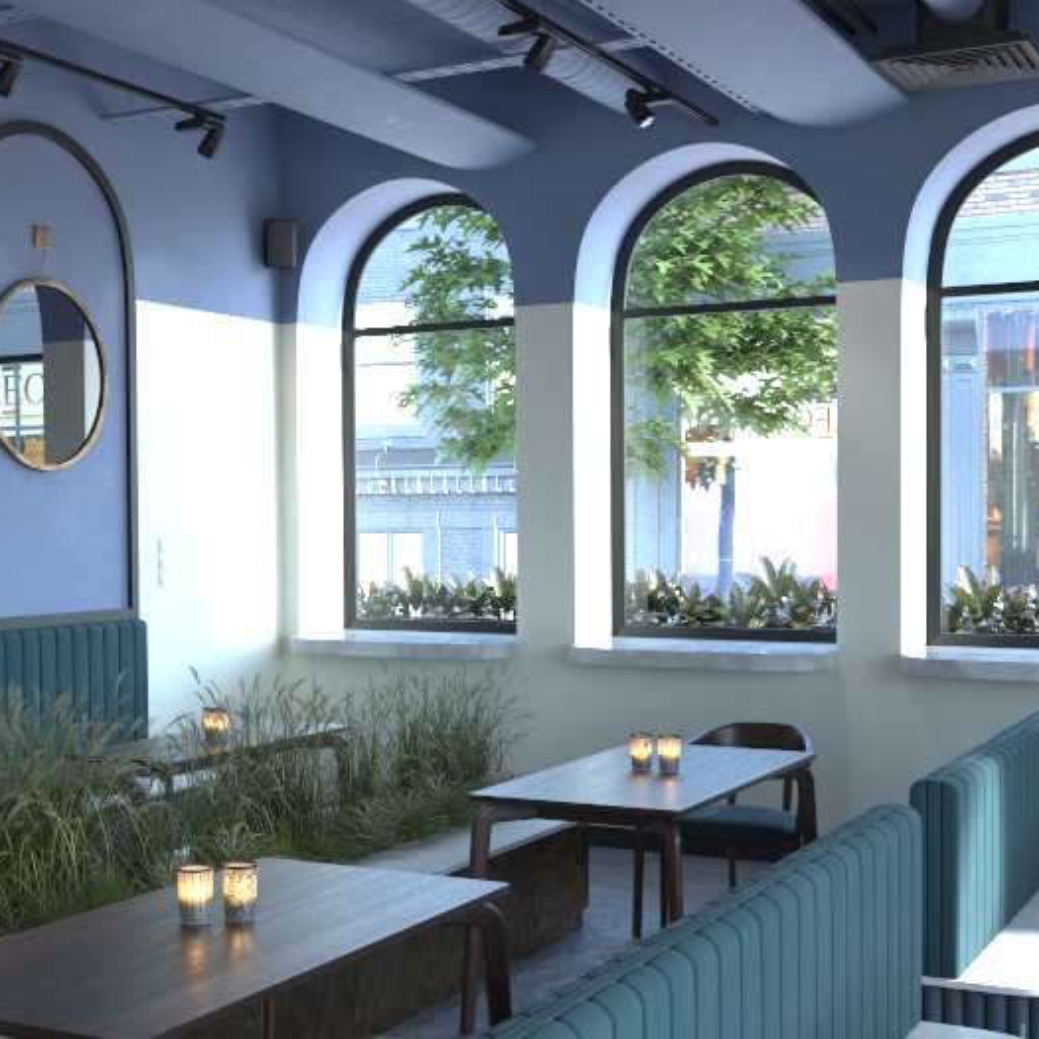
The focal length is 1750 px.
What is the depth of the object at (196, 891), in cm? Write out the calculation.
Edge pixels: (195, 863), (195, 927)
Real size ~ 13.6 cm
Apparent size = 927 - 863 = 64 px
Distance = focal length * real size / apparent size = 1750 * 13.6 / 64 = 371.9 cm
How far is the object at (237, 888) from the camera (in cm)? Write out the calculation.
Edge pixels: (238, 861), (242, 924)
Real size ~ 13.5 cm
Apparent size = sqrt((242 - 238)**2 + (924 - 861)**2) = 63 px
Distance = focal length * real size / apparent size = 1750 * 13.5 / 63 = 375.0 cm
